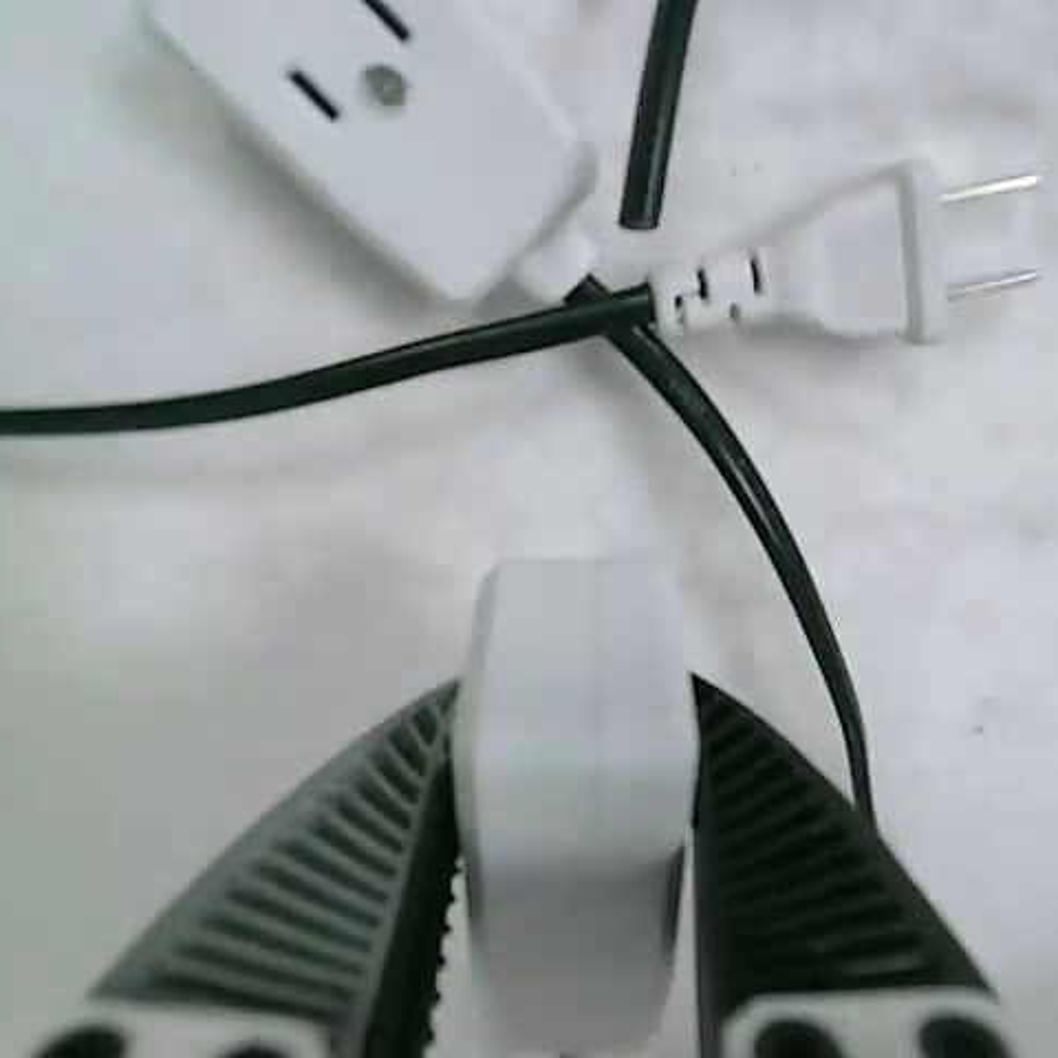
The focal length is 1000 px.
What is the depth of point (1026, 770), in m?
0.193
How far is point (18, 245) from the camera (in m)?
0.144
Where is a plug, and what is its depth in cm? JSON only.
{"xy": [858, 270], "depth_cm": 14.3}
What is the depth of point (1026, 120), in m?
0.138
